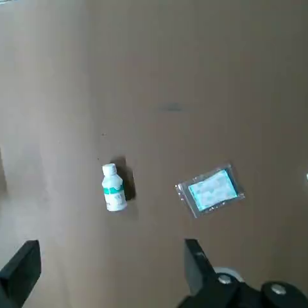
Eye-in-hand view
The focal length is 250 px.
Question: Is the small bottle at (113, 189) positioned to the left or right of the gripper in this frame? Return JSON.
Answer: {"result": "left"}

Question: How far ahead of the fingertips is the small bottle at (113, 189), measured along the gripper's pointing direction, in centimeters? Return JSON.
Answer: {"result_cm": 37.0}

